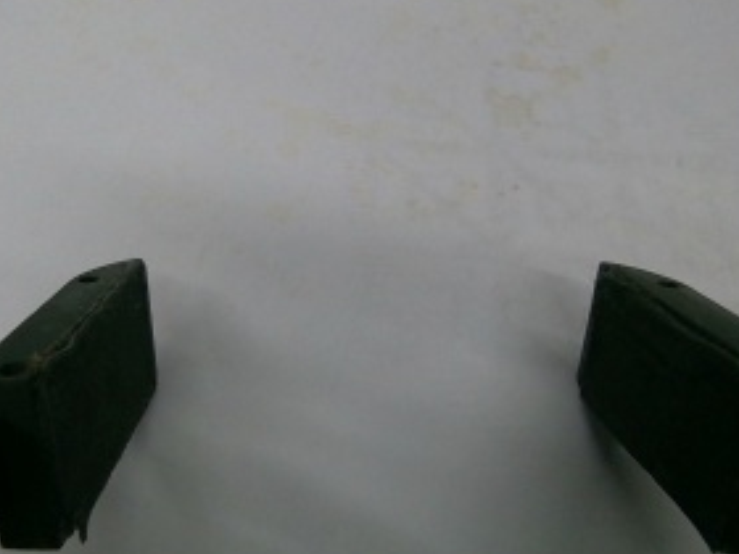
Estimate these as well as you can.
depth of the surface at [77, 185]
A. 2.6 inches
B. 1.4 inches
C. 4.6 inches
C. 4.6 inches
For this image, determine the depth of the surface at [141, 178].
A. 1.4 inches
B. 2.5 inches
C. 4.7 inches
D. 0.7 inches
C. 4.7 inches
the depth at the surface at [69, 489]?
A. 0.9 inches
B. 2.3 inches
C. 1.4 inches
B. 2.3 inches
How far back from the lens is the surface at [676, 478]?
A. 2.0 inches
B. 2.9 inches
B. 2.9 inches
Camera distance of the surface at [513, 40]?
A. 5.8 inches
B. 27.3 inches
C. 12.6 inches
D. 2.7 inches
A. 5.8 inches
How far is the surface at [69, 141] from me, looking through this camera?
A. 4.8 inches
B. 2.4 inches
A. 4.8 inches
